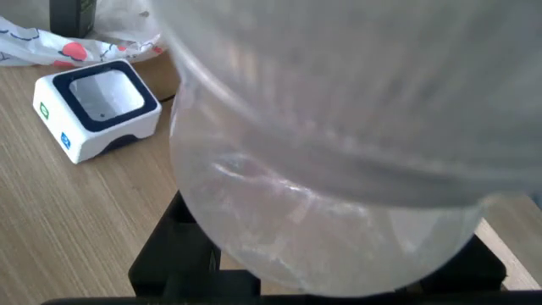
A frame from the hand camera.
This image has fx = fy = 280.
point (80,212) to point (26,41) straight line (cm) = 21.9
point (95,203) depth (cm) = 32.8
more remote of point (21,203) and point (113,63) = point (113,63)
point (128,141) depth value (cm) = 37.6
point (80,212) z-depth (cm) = 31.5
